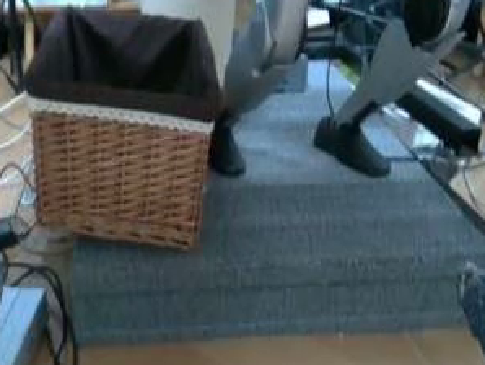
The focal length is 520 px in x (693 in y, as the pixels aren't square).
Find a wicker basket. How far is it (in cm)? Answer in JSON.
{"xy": [121, 173], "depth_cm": 88.9}
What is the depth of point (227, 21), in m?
1.288
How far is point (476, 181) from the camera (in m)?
1.393
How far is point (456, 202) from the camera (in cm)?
109.7
